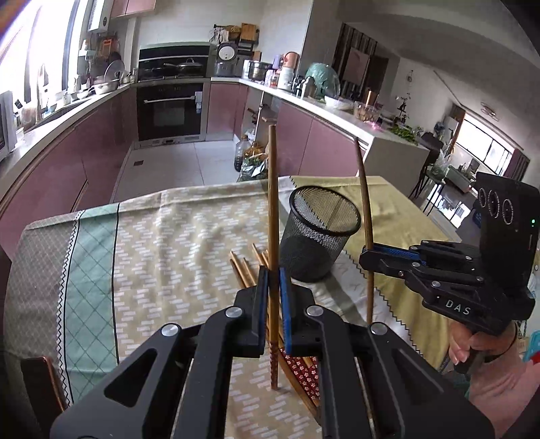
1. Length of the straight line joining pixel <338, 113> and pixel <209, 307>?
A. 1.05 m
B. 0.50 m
A
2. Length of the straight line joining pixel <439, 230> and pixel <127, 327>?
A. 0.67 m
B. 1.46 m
A
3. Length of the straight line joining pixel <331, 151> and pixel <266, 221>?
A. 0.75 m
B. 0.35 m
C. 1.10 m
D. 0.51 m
A
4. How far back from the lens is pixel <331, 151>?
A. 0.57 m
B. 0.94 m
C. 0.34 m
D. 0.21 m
B
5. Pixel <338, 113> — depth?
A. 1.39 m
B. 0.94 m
B
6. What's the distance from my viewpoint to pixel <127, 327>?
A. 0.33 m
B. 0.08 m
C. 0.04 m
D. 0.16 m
D
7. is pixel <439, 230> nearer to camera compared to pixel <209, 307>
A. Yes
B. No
B
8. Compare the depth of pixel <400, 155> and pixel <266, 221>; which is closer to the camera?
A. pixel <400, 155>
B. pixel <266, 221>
B
